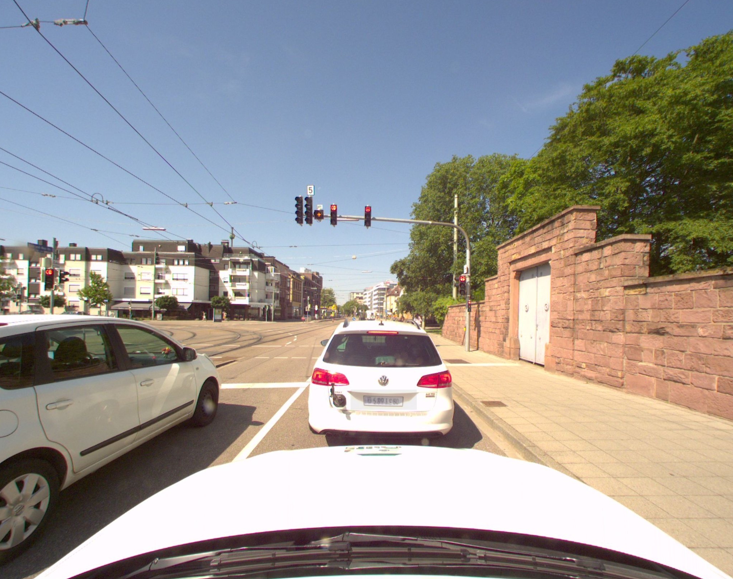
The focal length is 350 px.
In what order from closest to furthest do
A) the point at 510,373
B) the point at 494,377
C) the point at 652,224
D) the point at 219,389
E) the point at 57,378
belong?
the point at 57,378
the point at 219,389
the point at 494,377
the point at 510,373
the point at 652,224

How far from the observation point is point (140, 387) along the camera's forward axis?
339 cm

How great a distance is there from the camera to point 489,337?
44.4 ft

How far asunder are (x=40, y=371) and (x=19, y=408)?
0.31m

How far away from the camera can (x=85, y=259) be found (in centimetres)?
6241

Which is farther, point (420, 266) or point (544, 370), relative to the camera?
point (420, 266)

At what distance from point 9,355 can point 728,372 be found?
7.37 meters

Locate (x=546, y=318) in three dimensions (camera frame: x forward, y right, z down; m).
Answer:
(9.63, 5.00, 0.80)

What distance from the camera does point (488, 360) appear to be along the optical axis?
1103 cm

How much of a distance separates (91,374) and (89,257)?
2992 inches

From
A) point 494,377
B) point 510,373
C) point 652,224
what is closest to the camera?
point 494,377

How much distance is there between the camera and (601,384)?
677 centimetres

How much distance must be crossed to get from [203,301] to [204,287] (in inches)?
195

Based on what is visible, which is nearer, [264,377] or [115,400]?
[115,400]

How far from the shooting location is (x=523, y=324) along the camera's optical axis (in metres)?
11.0

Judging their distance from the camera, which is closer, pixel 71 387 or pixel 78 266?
pixel 71 387

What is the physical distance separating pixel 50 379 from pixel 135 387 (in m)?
0.85

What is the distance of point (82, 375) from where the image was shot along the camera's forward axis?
2846 millimetres

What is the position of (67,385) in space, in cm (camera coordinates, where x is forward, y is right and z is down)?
(264, -228, 72)

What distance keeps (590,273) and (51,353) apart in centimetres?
856

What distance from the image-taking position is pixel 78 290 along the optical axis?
202 feet

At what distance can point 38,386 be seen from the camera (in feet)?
7.97

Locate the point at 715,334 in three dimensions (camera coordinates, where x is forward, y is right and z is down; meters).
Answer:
(4.66, 4.73, 0.61)
